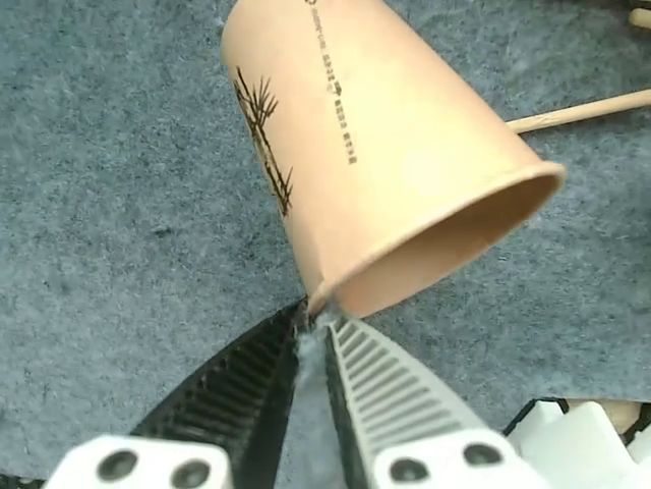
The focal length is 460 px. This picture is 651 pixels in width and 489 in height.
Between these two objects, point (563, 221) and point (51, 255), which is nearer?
point (563, 221)

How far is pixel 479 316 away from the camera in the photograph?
0.22m

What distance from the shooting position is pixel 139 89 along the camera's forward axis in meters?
0.22

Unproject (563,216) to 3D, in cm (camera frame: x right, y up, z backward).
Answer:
(10.5, 1.2, -20.3)

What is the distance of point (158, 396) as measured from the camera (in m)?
0.28

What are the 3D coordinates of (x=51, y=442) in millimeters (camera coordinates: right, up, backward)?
(-180, -131, -303)

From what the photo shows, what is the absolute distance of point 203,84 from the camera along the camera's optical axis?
217 mm

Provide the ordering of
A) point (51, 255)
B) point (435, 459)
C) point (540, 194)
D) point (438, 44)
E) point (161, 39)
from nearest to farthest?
point (435, 459) → point (540, 194) → point (438, 44) → point (161, 39) → point (51, 255)

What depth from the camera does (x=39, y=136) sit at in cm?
24.1

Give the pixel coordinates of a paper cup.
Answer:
[388, 153]

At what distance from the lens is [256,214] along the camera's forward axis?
23.1 centimetres

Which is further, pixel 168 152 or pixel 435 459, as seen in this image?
pixel 168 152

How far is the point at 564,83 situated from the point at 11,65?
0.860 feet

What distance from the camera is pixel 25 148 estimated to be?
0.24 metres

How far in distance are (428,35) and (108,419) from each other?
0.28 meters

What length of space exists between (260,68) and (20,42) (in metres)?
0.17

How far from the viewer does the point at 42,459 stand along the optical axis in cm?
31.0

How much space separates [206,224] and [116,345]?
98mm
